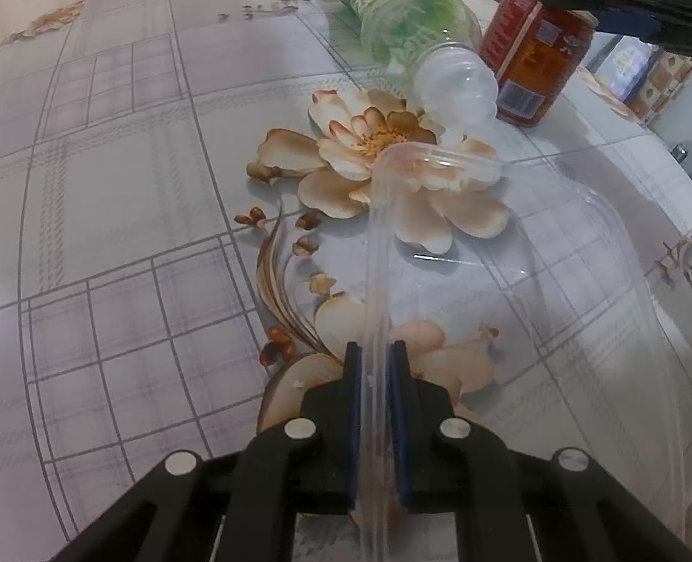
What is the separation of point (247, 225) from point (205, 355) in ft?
0.171

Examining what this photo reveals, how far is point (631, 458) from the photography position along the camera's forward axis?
11.6 centimetres

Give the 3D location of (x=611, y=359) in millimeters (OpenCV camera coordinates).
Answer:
(119, 37, 138)

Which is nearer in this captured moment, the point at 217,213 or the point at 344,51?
the point at 217,213

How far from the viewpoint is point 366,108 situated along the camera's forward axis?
18.6 centimetres

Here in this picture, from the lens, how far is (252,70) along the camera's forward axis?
0.190m

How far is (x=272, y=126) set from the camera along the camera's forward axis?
168mm

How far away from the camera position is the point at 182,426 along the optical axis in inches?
4.02

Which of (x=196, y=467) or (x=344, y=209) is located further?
(x=344, y=209)

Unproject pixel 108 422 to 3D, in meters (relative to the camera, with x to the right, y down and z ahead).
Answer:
(-0.075, 0.045, 0.097)

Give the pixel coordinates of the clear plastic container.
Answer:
[555, 313]

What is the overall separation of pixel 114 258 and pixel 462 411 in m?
0.135

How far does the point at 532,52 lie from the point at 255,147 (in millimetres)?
156

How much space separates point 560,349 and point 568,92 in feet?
0.807

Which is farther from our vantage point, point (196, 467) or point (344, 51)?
point (344, 51)

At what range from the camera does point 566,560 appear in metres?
0.042

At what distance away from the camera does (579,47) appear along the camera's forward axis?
153 millimetres

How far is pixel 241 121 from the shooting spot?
0.548 feet
